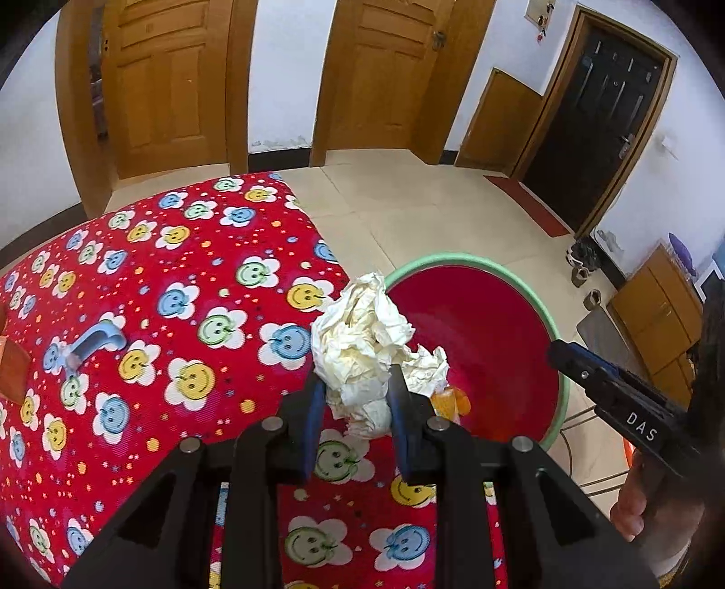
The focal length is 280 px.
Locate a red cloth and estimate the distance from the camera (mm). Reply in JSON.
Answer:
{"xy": [159, 272], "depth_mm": 201}

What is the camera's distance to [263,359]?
0.579 ft

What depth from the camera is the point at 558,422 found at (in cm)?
19.7

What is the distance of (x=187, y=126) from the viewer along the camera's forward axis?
1078 mm

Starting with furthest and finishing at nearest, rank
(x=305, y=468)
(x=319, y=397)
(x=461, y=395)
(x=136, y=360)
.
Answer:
(x=461, y=395) > (x=136, y=360) > (x=319, y=397) > (x=305, y=468)

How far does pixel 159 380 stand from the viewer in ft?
0.487

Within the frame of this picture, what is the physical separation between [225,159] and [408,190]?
1.071 m

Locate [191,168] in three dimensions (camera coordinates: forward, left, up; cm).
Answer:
(127.5, 97.1, 76.4)

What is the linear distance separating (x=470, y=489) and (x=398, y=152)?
2106 millimetres

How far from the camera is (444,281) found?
319 millimetres

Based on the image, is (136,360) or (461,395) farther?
(461,395)

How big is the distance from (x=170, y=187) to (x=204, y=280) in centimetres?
141.2

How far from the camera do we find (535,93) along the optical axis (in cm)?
142.8

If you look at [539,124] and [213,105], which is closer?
[213,105]

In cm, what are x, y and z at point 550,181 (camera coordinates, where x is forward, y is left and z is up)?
(186.5, -168.7, 104.3)

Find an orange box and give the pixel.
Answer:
(12, 372)

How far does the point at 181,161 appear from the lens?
1.218 m

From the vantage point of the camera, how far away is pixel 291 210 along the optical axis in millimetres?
283

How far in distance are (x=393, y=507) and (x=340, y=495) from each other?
1.29 inches
